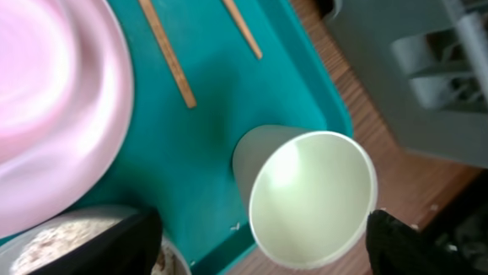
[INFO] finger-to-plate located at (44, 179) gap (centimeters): 15.0
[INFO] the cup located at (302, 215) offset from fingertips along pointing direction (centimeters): 7.2
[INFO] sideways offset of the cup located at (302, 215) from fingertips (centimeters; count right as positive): +2.6
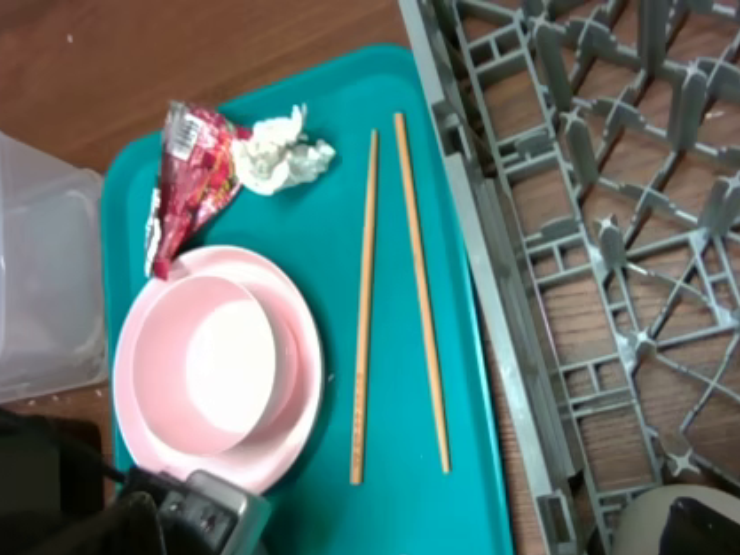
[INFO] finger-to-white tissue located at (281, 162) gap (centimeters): 33.4
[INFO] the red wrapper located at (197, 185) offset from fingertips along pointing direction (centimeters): 36.3
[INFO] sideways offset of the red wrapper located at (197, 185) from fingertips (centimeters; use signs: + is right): -16.2
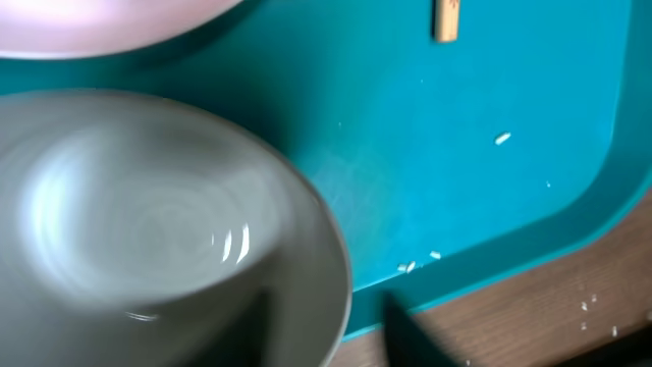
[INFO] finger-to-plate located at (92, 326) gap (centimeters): 9.9
